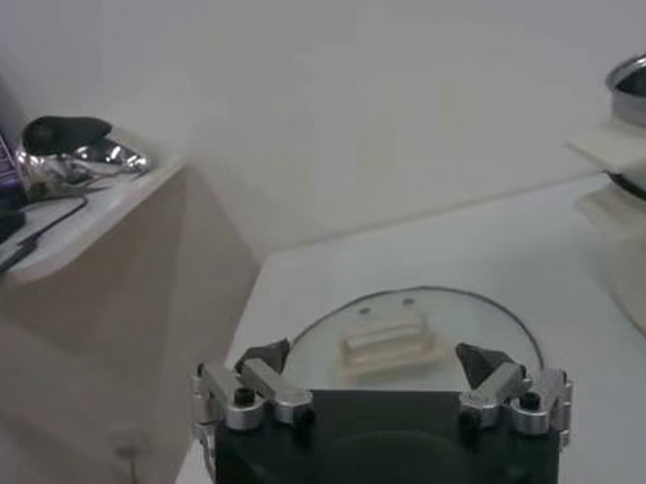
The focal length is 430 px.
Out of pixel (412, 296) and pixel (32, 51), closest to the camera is pixel (412, 296).
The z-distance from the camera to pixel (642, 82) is thirty-seven centimetres.
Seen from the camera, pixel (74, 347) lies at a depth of ninety-four centimetres.
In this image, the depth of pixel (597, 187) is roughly sixty-one centimetres.
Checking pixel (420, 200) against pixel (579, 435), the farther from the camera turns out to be pixel (420, 200).
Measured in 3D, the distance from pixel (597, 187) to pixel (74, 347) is one hundred three centimetres.
